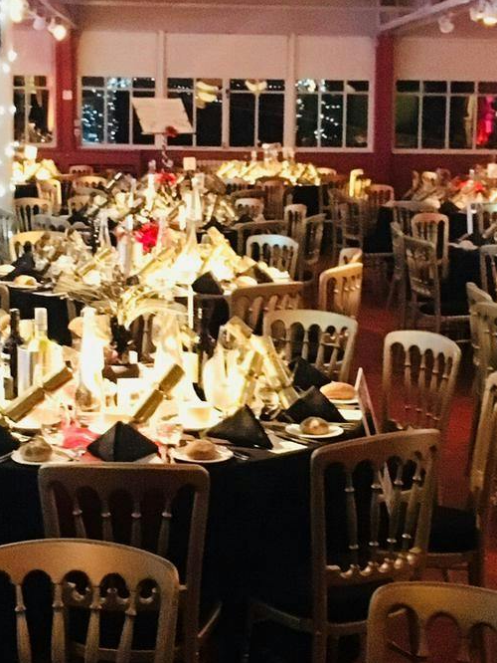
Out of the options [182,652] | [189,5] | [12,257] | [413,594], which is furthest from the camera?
[189,5]

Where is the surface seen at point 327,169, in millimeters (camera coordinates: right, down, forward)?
(1108, -2269, 17157)

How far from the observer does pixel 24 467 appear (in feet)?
11.5

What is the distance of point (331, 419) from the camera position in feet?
12.8

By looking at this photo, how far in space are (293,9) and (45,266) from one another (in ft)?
37.0

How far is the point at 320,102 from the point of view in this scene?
17910 millimetres

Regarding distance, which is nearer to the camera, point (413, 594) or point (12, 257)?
point (413, 594)

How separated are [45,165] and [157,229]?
816cm

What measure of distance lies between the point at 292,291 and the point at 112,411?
2.03m

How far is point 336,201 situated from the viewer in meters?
13.3

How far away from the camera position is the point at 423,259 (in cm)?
893

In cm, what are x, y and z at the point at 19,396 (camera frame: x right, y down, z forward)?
(-75, 21, 400)

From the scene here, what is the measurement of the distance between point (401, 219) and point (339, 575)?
29.9ft

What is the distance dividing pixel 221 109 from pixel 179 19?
1.42 meters

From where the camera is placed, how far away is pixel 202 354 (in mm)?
4530

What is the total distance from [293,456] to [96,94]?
1484 centimetres

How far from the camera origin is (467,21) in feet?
57.5

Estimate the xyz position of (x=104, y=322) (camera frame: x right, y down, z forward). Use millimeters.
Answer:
(-505, -34, 4307)

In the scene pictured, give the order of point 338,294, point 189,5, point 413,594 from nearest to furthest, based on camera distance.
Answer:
1. point 413,594
2. point 338,294
3. point 189,5

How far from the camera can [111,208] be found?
9739 mm

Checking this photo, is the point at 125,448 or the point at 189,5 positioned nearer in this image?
the point at 125,448

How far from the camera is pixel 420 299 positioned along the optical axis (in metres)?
9.59

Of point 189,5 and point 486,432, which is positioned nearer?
point 486,432
